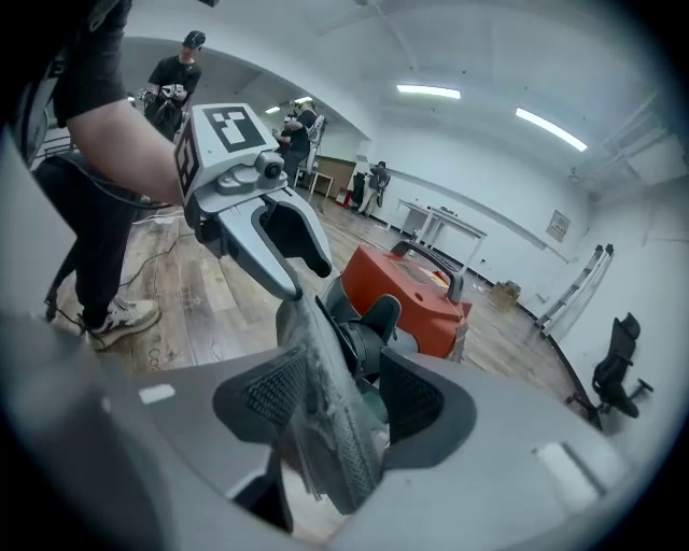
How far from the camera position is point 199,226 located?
11.2cm

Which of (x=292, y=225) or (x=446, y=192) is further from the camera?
(x=446, y=192)

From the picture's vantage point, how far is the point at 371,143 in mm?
3590

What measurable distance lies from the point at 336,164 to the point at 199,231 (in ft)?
16.609

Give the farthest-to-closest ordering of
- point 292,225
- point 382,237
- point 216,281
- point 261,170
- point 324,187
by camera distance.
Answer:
point 324,187 → point 382,237 → point 216,281 → point 292,225 → point 261,170

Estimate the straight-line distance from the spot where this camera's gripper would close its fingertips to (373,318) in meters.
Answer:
0.073

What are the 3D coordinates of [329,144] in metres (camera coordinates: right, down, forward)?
(-0.449, -3.699, 4.084)

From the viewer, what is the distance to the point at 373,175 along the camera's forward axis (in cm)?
359.4

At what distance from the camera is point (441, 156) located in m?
2.860

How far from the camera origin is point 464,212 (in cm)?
291.5

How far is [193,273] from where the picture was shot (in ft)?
1.815

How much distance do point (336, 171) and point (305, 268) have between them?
4347mm

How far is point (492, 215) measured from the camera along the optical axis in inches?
101.89

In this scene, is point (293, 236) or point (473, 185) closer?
point (293, 236)

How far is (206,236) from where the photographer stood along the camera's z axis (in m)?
0.122

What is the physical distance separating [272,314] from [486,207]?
4075 mm

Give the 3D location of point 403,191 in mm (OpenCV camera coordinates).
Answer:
(1386, -1902, 3553)

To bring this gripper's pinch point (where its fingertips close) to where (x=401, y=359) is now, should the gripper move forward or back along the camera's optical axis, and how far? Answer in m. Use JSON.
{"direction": "back", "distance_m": 0.030}

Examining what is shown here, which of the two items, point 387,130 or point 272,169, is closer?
point 272,169

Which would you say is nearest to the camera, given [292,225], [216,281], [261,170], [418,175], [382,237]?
[261,170]

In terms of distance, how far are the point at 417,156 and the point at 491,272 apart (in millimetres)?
3092

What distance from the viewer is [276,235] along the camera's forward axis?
18.8cm

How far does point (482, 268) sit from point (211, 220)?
4.150 metres

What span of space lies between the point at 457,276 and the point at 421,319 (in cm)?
8.9

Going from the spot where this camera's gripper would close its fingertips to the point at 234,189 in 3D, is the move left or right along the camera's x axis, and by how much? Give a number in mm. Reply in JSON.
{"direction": "left", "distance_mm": 88}

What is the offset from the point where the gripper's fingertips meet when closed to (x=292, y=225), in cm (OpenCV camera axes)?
(-5.4, -10.5, 7.2)

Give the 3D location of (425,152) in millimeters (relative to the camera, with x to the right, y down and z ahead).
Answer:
(1840, -2703, 3017)
